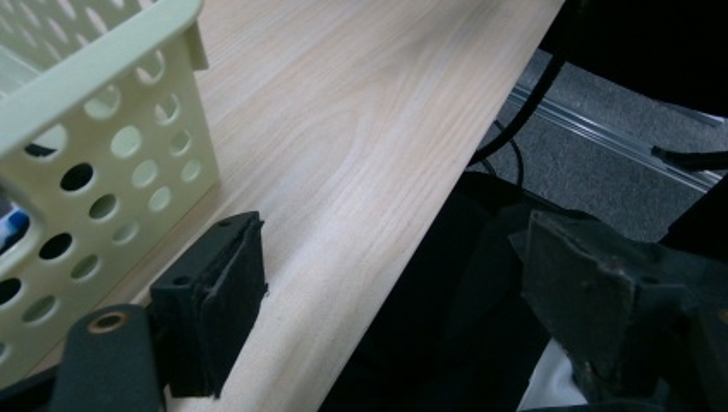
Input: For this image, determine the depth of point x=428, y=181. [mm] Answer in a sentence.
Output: Its depth is about 175 millimetres.
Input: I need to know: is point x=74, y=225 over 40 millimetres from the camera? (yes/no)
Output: Yes.
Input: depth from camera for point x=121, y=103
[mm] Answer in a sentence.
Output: It's about 94 millimetres away.
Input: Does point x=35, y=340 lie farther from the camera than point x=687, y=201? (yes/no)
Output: No.
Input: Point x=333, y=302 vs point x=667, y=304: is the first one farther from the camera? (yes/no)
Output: Yes.
